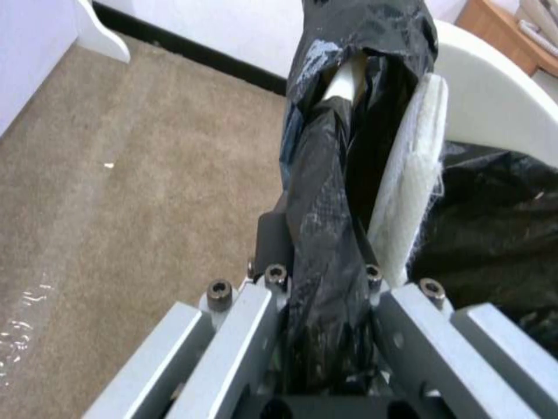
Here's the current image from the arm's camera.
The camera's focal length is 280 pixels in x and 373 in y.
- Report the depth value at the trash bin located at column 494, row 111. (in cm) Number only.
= 18.8
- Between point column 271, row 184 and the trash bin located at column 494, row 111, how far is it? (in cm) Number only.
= 62.8
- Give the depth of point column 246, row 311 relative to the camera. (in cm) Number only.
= 8.4
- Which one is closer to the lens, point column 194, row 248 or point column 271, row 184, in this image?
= point column 194, row 248
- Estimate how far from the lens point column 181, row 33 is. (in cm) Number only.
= 91.4
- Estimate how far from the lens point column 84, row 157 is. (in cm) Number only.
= 63.3
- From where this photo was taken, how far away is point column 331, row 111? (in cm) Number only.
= 11.1
